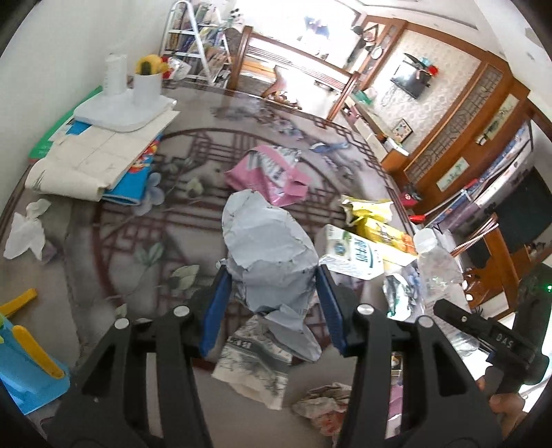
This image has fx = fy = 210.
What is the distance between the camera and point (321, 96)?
11.7ft.
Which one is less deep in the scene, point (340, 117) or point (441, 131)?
Point (441, 131).
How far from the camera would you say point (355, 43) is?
10.9ft.
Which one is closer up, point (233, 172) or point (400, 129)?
Point (233, 172).
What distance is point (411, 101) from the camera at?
7.5ft.
